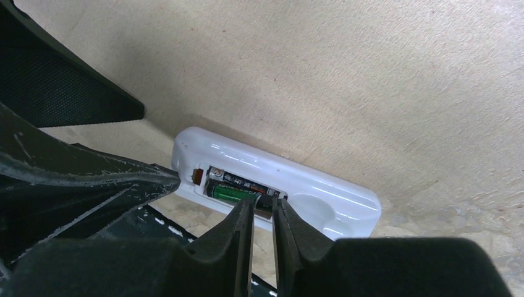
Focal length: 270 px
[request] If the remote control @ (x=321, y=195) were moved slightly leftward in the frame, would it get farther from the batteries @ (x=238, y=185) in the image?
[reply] no
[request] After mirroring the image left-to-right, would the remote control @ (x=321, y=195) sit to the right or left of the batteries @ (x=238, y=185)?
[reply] left
